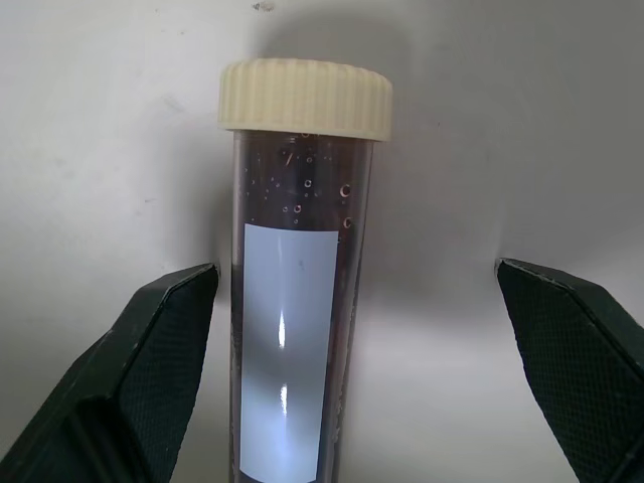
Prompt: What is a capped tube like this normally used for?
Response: It is normally used to hold and store samples or small amounts of material.

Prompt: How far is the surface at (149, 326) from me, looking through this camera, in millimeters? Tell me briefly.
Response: The surface at (149, 326) appears at a camera distance of 65 millimetres.

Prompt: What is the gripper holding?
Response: The gripper is open and doesn't appear to be holding anything.

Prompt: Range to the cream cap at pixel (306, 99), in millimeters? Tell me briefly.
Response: The camera sees the cream cap at pixel (306, 99) at a depth of 69 millimetres.

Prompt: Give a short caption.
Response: Capped tube with a blank label between gripper fingers

